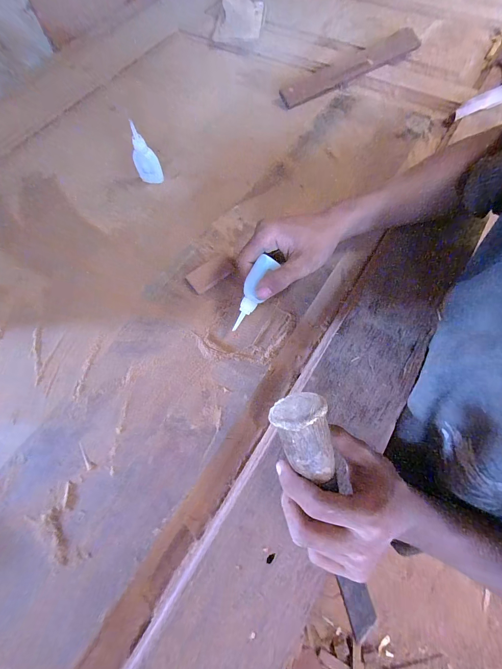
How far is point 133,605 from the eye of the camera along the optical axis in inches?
9.71

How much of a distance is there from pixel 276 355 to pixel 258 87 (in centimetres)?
51.2

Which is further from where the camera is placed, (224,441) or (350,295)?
(350,295)

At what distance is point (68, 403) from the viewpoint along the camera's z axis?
314mm

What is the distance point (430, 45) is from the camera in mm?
542

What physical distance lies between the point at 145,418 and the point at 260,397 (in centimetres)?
12.2

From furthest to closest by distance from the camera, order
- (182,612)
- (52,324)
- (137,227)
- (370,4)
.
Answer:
(370,4)
(137,227)
(52,324)
(182,612)

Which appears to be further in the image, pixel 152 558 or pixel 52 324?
pixel 52 324

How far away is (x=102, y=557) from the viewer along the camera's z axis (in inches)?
10.13

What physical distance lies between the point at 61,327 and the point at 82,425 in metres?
0.13

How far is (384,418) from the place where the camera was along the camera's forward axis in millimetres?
287

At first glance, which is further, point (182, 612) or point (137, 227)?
point (137, 227)

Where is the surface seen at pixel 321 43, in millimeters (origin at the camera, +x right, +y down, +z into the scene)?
(137, -564, 563)

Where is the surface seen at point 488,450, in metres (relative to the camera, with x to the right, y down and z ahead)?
(0.184, 0.090, 0.224)

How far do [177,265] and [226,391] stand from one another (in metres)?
0.18

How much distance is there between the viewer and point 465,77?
0.51 metres

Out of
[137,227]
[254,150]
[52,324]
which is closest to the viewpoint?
[52,324]

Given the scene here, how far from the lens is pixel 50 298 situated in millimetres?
374

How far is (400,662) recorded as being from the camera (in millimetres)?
1052

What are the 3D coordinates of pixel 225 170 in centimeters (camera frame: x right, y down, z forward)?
(-3.9, -24.8, 43.8)

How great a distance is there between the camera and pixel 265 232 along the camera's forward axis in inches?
11.82

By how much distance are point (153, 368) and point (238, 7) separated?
2.549 feet

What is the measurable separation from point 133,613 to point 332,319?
335mm
